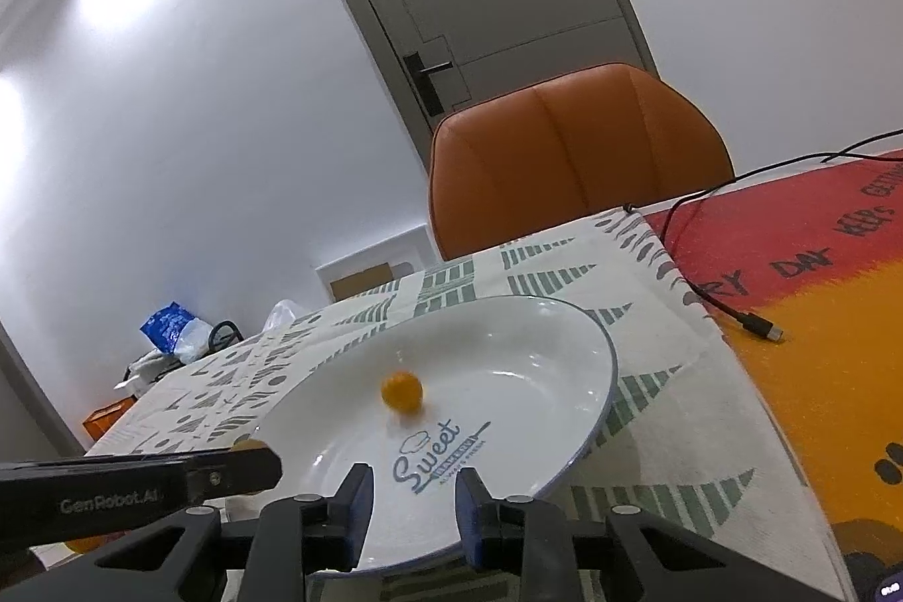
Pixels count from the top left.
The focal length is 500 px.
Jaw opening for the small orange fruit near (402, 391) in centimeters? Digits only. 2.5
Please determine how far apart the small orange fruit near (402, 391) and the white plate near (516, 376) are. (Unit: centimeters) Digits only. 6.7
